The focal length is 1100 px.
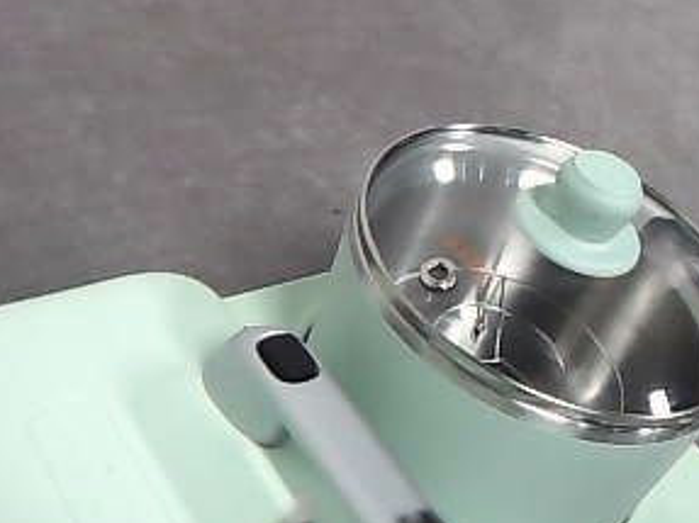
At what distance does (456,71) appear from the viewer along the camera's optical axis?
0.798 metres

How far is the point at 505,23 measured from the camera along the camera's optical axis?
878mm

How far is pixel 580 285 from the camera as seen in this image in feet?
1.338

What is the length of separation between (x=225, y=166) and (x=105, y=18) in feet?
0.500

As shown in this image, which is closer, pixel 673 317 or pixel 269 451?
pixel 269 451

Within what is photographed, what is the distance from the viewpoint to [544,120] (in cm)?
78.5

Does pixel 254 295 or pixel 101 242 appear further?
pixel 101 242

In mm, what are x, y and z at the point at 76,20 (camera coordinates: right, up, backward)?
(-172, 152, -703)

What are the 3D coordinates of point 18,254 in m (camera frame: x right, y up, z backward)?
(-0.161, 0.003, -0.539)

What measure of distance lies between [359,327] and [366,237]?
3.2cm

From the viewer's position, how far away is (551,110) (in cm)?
79.6

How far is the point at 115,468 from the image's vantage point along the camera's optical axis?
357 mm

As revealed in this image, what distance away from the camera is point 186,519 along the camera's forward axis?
1.148 ft

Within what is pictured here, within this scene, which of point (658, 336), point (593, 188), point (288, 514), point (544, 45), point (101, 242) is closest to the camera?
point (288, 514)

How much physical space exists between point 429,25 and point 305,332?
16.86 inches

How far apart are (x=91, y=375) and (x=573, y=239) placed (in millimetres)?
174

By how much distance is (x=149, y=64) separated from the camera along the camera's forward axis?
27.26 inches

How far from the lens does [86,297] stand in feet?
1.340

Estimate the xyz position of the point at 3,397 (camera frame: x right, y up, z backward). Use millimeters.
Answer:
(-114, -45, -365)

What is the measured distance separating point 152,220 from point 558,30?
44.7cm

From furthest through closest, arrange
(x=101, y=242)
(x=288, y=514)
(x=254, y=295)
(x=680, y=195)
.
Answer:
(x=680, y=195)
(x=101, y=242)
(x=254, y=295)
(x=288, y=514)
